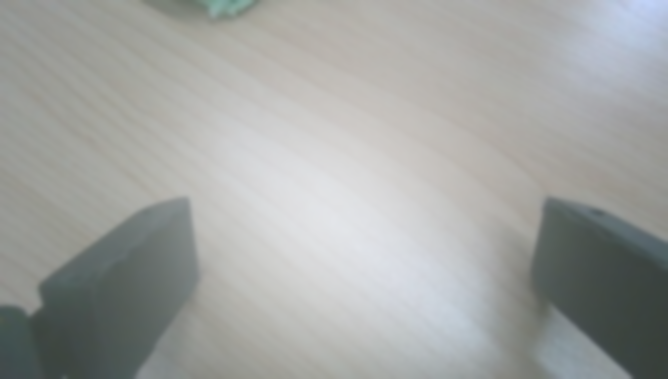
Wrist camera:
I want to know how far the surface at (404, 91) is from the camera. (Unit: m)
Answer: 0.124
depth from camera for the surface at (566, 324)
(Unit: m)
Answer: 0.091
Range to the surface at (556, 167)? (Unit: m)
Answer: 0.111
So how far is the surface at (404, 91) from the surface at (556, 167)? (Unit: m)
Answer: 0.057
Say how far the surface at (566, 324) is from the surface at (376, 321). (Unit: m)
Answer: 0.051
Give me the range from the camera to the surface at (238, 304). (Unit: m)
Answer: 0.094
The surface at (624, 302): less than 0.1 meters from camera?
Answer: Yep
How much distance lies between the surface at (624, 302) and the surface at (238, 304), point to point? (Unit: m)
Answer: 0.086
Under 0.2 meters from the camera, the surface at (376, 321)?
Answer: Yep
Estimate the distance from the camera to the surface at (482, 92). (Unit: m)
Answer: 0.124
